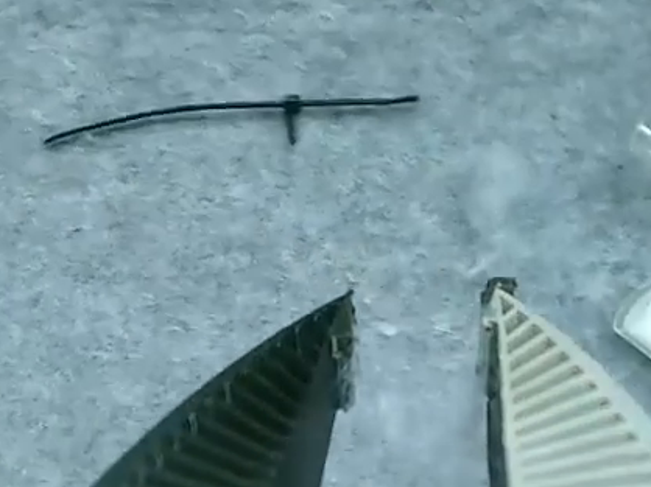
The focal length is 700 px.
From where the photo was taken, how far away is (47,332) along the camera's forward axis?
226mm

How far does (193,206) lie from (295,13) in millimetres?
62

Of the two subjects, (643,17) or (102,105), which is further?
(102,105)

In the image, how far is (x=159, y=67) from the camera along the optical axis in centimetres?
19.8

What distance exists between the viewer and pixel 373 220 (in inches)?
7.68

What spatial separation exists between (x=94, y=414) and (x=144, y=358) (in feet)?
0.088

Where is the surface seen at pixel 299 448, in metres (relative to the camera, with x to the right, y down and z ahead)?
(-0.004, 0.030, 0.106)

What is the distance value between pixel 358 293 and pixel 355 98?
0.055 m

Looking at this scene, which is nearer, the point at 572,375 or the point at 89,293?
the point at 572,375

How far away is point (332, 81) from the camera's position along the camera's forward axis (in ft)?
0.618

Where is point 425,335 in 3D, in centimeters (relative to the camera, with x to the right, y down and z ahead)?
(2.9, 2.6, 20.0)

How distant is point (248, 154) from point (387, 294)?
56 millimetres

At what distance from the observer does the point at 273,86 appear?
0.630 feet

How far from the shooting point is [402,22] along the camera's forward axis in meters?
0.181

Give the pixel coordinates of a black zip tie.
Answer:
(292, 106)

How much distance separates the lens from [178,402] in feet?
0.731

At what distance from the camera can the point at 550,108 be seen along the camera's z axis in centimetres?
17.8

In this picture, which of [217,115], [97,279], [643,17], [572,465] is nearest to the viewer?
[572,465]
